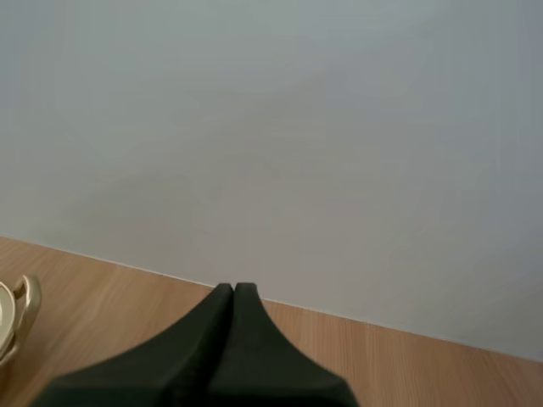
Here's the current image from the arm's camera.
1. From where the camera sits, does the spot at (449, 343) lie nearer than the spot at (148, 34)?
(A) Yes
(B) No
B
2. Is the separation between the spot at (116, 239) and the camera under 0.2 metres?
(A) Yes
(B) No
B
3. I need to know: is the spot at (418, 175) over 0.2 metres from the camera?
(A) Yes
(B) No
A
4. Give me the direct distance from the spot at (448, 111) to the spot at (148, 34).
(A) 0.190 metres
(B) 0.274 metres
B
5. Judging by depth only, is the spot at (448, 111) nearer to the viewer than the spot at (102, 152)?
(A) Yes
(B) No
A
